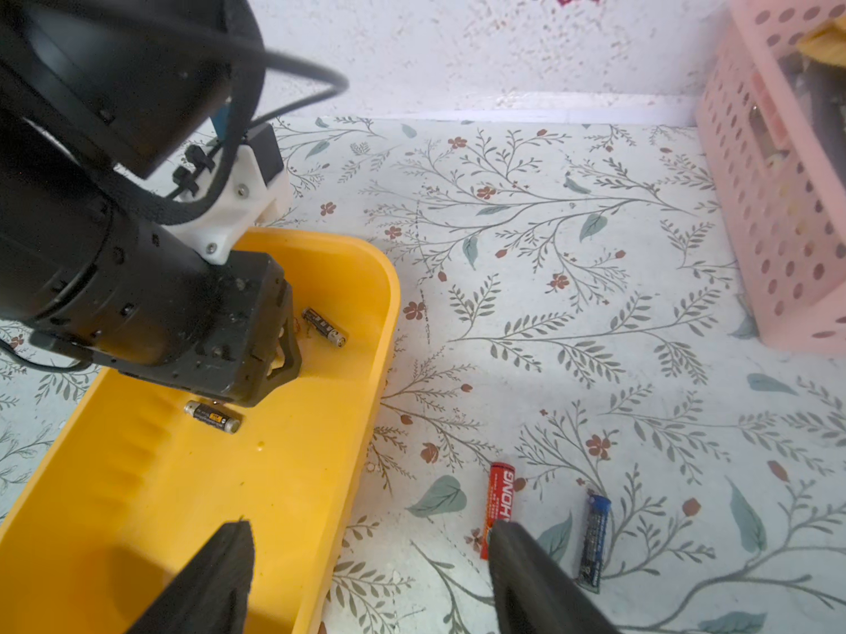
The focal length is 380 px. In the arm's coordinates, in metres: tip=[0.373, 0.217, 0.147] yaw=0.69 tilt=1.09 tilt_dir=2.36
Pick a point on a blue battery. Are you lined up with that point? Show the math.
Blue battery: pixel (590, 571)
Where the gripper would land if lowered vertically: (417, 584)
Error right in the picture ≈ 0.085 m
Error up in the picture ≈ 0.004 m
Picture right, in the arm's axes = (cos(yaw), sin(yaw)) = (cos(0.69), sin(0.69)) = (0.771, 0.637)
Picture up, in the arm's axes = (-sin(yaw), cos(yaw)) = (-0.637, 0.771)
Move = error right · picture right + error up · picture up = 0.085 · (0.771, 0.637) + 0.004 · (-0.637, 0.771) = (0.063, 0.057) m
New position = tip + move = (0.373, 0.217) + (0.063, 0.057) = (0.436, 0.274) m
Length of the move = √(0.063² + 0.057²) = 0.085 m
Lined up (within 0.02 m)? 0.085 ≥ 0.02, so no
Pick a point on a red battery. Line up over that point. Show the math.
Red battery: pixel (500, 489)
Where the gripper would land if lowered vertically: (417, 584)
Error right in the picture ≈ 0.049 m
Error up in the picture ≈ 0.040 m
Picture right, in the arm's axes = (cos(yaw), sin(yaw)) = (cos(0.69), sin(0.69)) = (0.771, 0.637)
Picture up, in the arm's axes = (-sin(yaw), cos(yaw)) = (-0.637, 0.771)
Move = error right · picture right + error up · picture up = 0.049 · (0.771, 0.637) + 0.040 · (-0.637, 0.771) = (0.012, 0.062) m
New position = tip + move = (0.373, 0.217) + (0.012, 0.062) = (0.385, 0.279) m
Length of the move = √(0.012² + 0.062²) = 0.063 m
Lined up already (within 0.02 m)? 0.063 ≥ 0.02, so no
